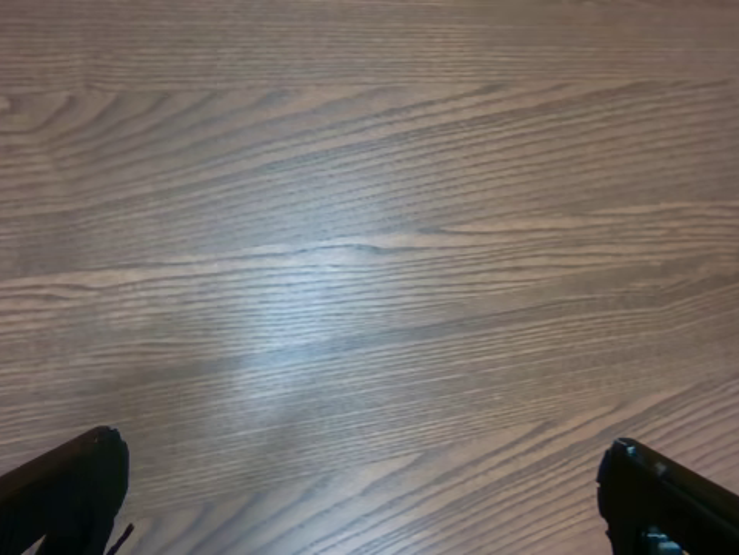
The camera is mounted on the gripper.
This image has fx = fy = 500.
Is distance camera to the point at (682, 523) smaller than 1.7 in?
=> No.
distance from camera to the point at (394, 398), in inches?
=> Somewhere near 14.4 in.
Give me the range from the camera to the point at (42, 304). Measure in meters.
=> It's about 0.313 m away.
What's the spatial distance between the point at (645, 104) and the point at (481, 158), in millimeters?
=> Approximately 191 mm.
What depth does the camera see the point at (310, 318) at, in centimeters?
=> Somewhere near 35.7 cm.
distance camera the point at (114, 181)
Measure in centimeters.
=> Looks like 33.6 cm.
